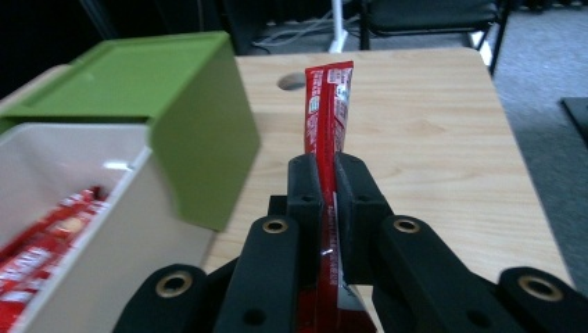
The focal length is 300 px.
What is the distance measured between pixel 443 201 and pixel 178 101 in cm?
22.2

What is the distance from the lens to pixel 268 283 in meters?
0.055

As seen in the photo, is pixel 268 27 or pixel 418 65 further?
pixel 268 27

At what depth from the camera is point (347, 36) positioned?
1912 millimetres

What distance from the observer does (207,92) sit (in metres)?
0.231

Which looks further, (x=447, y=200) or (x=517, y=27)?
(x=517, y=27)

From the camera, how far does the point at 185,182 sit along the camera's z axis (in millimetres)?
207

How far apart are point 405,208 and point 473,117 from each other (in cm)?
14.7

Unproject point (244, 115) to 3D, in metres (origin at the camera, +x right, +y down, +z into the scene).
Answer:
(-0.048, -0.050, 0.298)

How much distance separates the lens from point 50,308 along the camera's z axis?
0.125 metres

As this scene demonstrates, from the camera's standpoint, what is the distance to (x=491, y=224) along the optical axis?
0.233 meters

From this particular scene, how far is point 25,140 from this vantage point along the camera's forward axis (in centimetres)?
22.4

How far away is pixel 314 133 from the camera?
0.131 metres

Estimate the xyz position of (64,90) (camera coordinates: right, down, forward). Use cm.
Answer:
(-18.0, -5.9, 23.5)

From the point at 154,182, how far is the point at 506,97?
1.481 m

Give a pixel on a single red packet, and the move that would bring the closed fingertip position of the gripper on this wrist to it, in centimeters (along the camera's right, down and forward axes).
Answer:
(329, 113), offset (0.7, -3.0, 2.0)

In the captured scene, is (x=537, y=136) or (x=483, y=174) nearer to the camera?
(x=483, y=174)

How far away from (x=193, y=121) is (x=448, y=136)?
248mm
